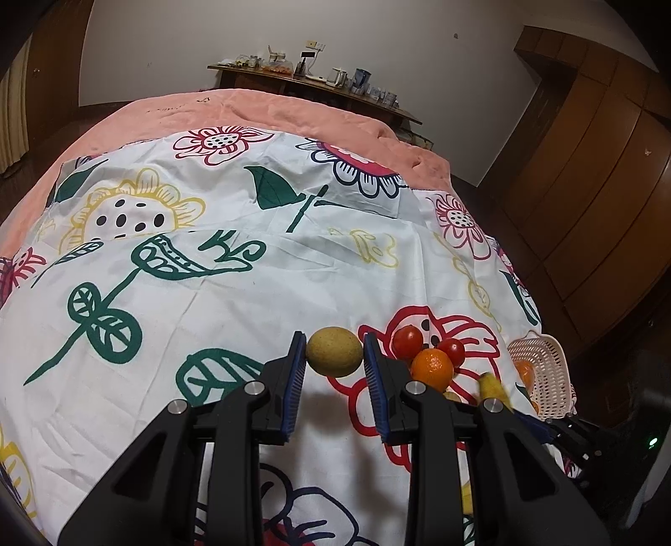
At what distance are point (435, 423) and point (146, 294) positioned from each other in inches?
6.34

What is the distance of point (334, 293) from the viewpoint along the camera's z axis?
0.728ft

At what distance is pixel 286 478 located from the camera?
3.99 inches

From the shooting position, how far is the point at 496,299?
17.43 inches

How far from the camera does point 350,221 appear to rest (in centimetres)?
31.0

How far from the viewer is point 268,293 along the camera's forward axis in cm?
18.7

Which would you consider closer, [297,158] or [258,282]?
[258,282]

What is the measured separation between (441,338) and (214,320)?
20.7 centimetres

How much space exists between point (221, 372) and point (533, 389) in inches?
19.75

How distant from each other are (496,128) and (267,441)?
3.618 meters

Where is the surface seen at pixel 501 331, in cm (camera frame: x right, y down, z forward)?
(30.3, 10.0, 38.8)

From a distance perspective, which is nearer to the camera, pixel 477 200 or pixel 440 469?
pixel 440 469

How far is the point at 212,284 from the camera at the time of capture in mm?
158

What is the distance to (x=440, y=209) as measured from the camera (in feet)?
1.798

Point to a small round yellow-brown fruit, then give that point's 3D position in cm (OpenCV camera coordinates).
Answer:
[334, 352], at (0.1, 3.4, 11.3)

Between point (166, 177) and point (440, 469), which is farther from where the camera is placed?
point (166, 177)

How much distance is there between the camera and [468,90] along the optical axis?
6.734 feet

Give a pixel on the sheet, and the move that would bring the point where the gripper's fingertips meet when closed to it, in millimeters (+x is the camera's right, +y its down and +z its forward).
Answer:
(252, 286), offset (-59, -27, 52)

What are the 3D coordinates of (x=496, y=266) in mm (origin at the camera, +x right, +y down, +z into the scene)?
(355, -19, 483)
